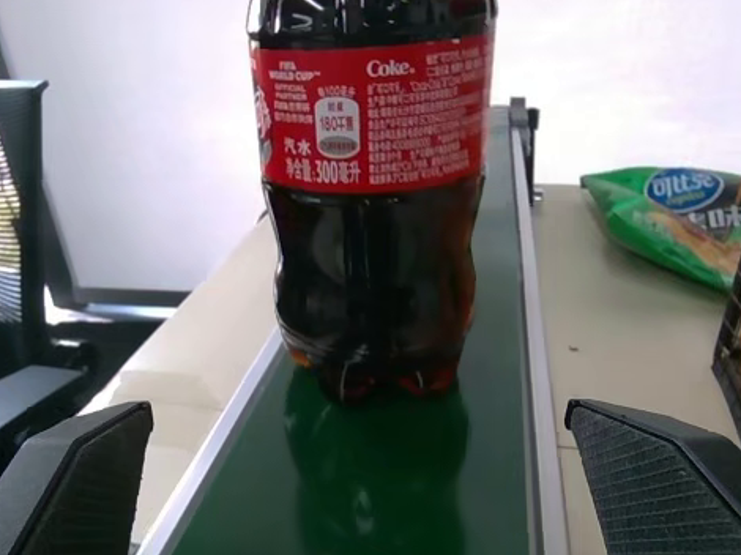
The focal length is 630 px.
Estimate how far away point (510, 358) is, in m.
0.206
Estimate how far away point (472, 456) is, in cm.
16.7
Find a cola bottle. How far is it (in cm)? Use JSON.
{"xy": [369, 65], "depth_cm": 14.4}
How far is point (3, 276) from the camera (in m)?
0.768
